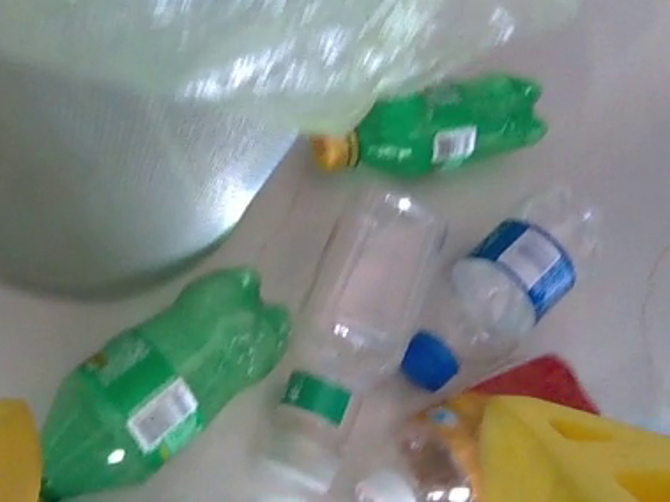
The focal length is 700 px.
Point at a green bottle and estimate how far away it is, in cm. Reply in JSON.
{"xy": [451, 124], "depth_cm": 43.1}
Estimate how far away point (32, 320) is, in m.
0.372
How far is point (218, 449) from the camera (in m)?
0.362
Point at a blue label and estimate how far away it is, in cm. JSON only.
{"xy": [534, 260], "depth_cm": 40.0}
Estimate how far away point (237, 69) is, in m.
0.169
